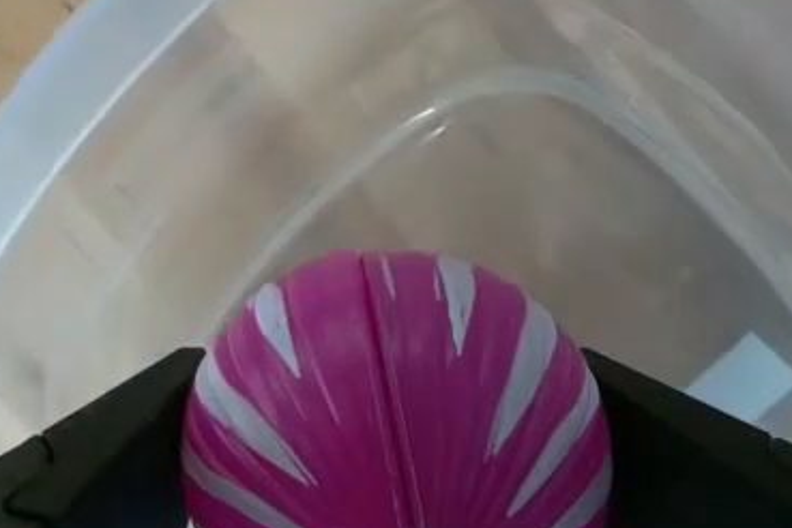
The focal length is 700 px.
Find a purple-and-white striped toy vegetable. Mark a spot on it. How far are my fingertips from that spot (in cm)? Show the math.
Where the fingertips would meet: at (398, 385), depth ≈ 11.0 cm
Purple-and-white striped toy vegetable: at (398, 458), depth ≈ 7.3 cm
Forward = object depth − fingertip depth = 7.3 − 11.0 = -3.7 cm
Right of the fingertips ≈ -0.3 cm
Down from the fingertips ≈ 0.1 cm
Total distance = √(forward² + right² + down²) = √((-3.7)² + (-0.3)² + 0.1²) = 3.7 cm
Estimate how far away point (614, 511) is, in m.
0.089
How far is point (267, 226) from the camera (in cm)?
12.7
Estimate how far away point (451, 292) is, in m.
0.080
